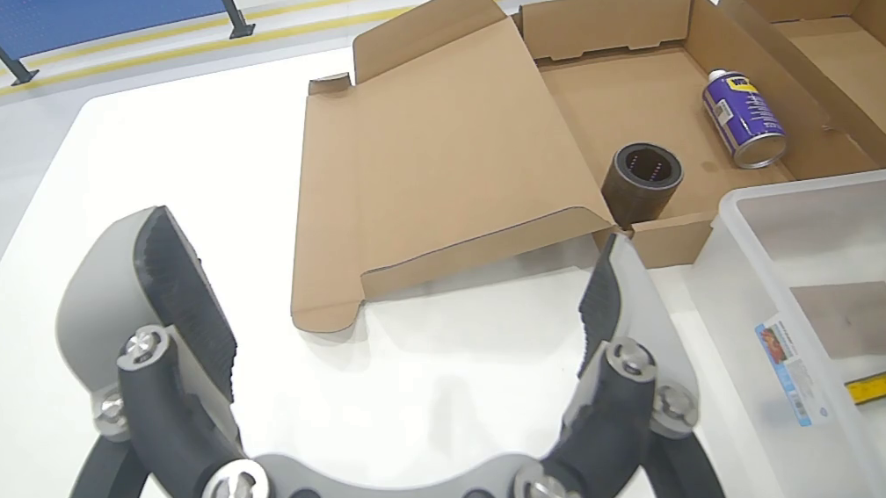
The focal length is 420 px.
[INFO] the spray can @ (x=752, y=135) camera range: 36.1 centimetres
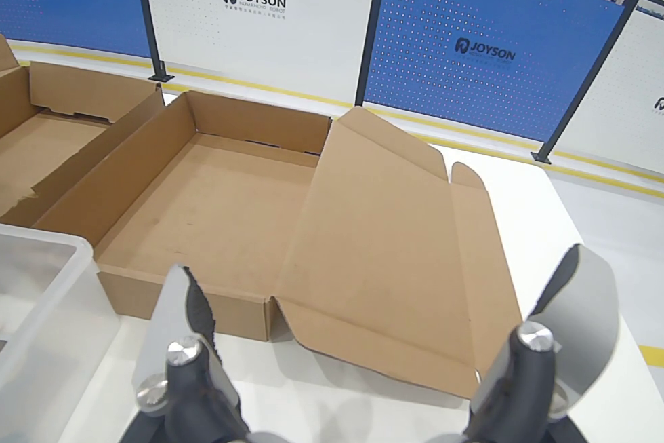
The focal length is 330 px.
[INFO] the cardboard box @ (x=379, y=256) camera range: 33.6 centimetres
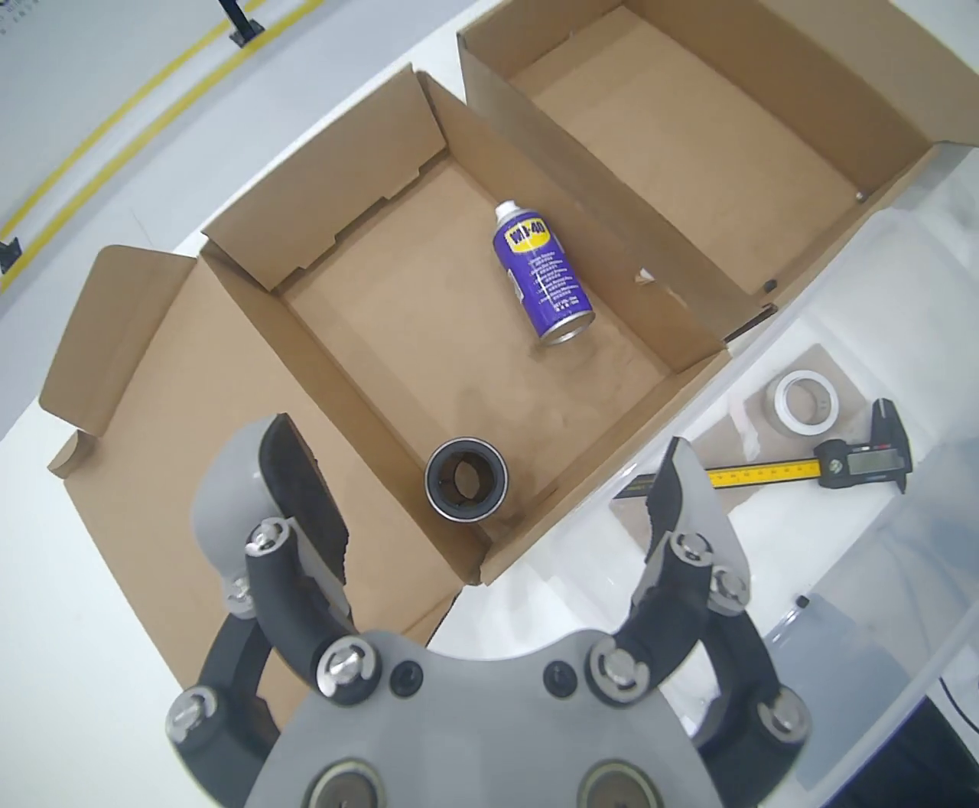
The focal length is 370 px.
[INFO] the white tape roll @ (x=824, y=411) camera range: 26.3 centimetres
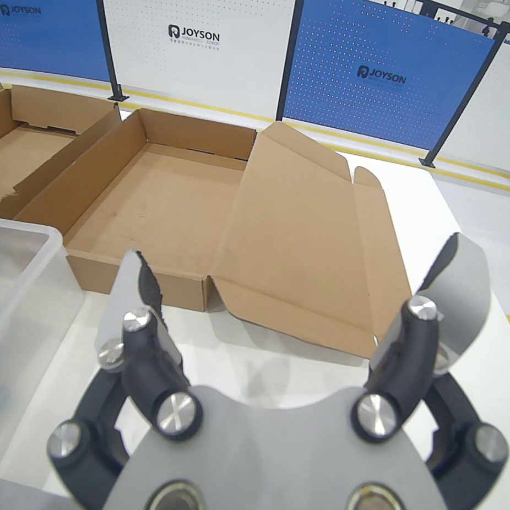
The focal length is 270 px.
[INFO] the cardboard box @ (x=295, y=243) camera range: 33.6 centimetres
